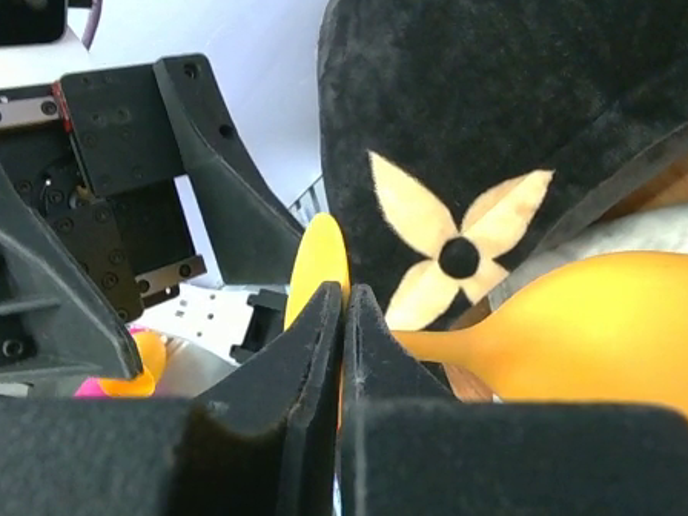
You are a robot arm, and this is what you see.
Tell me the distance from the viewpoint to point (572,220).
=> around 16.5 inches
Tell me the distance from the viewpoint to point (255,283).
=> around 9.6 inches
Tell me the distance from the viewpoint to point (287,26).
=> around 26.6 inches
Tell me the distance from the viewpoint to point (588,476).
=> around 1.2 inches
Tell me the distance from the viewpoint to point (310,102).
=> around 29.6 inches
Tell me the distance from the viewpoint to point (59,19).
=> around 9.3 inches
